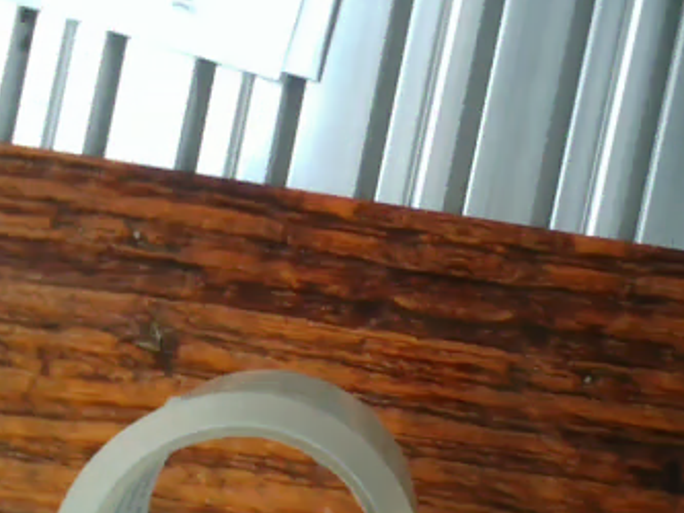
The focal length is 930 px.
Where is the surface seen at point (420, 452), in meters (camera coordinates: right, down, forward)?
(0.035, 0.088, 0.411)

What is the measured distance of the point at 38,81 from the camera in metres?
0.422

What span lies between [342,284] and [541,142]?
11.1 centimetres

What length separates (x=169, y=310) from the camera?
0.416 metres

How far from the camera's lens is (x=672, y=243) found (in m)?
0.412

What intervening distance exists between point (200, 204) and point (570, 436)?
0.640ft

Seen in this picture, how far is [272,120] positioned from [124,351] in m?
0.121

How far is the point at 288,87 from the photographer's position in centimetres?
41.9

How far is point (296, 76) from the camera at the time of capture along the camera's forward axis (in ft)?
1.375

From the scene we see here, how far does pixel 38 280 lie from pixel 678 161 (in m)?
0.290

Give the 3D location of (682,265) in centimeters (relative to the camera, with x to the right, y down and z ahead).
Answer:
(15.4, 0.4, 41.0)

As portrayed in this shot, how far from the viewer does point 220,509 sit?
0.413 metres

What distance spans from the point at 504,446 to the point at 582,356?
5.4 centimetres

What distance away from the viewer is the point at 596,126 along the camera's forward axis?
1.362 feet

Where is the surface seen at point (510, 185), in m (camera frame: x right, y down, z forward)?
(0.076, -0.032, 0.416)

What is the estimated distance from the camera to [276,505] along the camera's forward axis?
0.412m

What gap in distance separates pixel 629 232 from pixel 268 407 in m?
0.282

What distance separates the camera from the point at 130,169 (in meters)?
0.418
